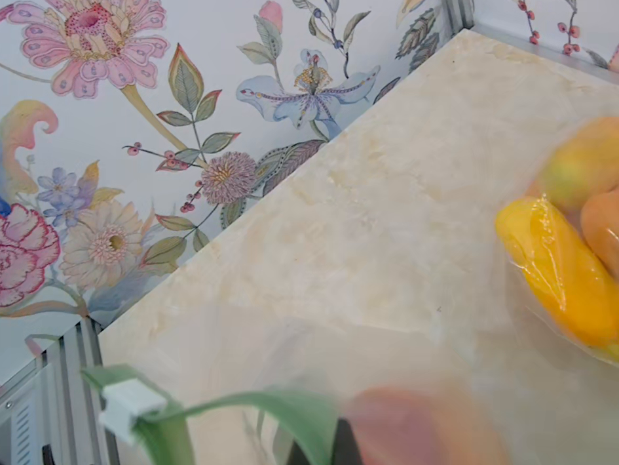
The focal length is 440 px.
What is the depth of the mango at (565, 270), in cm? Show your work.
Physical span ≈ 4.6 cm
Edge pixels: (535, 295), (590, 250)
Apparent span = sqrt((590 - 535)^2 + (295 - 250)^2) = 71 px
Distance = focal length * physical span / apparent span = 440 * 4.6 / 71 = 28.5 cm
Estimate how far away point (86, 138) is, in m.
0.54
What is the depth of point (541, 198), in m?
0.34
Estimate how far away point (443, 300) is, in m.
0.45
